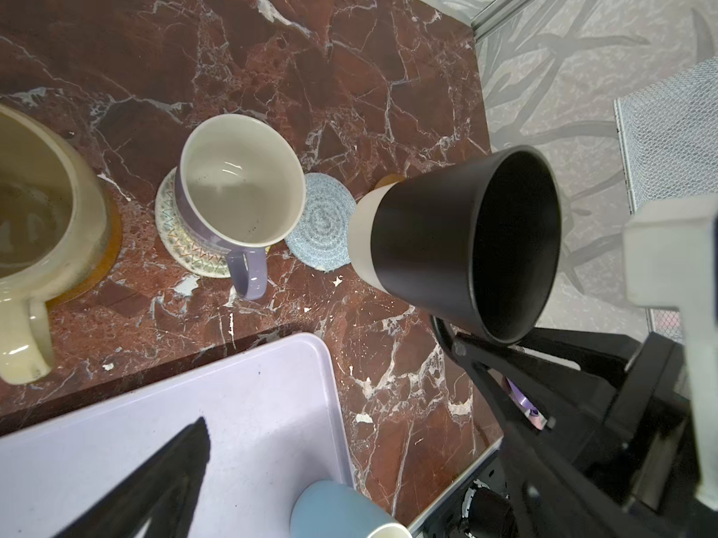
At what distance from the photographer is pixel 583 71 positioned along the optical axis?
53.5 centimetres

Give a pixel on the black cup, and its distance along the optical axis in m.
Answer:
(461,243), 0.122 m

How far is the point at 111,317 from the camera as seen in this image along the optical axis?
23.0 centimetres

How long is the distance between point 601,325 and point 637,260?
598mm

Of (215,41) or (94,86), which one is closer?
(94,86)

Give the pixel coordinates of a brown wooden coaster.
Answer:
(114,243)

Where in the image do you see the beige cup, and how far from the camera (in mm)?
[4, 205], 195 mm

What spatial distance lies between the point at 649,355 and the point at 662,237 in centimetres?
7.4

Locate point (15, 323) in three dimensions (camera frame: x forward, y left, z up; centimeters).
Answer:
(14.3, 16.6, -2.5)

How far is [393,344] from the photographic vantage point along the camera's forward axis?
0.403 metres

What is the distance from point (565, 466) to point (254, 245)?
0.193 m

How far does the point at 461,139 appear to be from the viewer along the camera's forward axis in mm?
540

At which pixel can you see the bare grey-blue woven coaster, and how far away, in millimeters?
(320, 229), 342 millimeters

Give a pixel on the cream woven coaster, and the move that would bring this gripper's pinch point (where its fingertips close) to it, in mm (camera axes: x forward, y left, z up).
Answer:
[172, 234], offset (158, 157, 78)

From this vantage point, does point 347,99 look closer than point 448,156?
Yes

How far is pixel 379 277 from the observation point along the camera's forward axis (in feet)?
0.613

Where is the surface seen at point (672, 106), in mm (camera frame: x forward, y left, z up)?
(443, -453, 221)

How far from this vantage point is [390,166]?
42.6 cm

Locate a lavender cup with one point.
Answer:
(242, 187)

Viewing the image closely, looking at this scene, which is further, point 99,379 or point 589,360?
point 99,379

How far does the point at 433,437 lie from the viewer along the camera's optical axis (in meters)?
0.434

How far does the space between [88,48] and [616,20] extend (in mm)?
712

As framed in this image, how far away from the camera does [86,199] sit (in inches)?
6.21
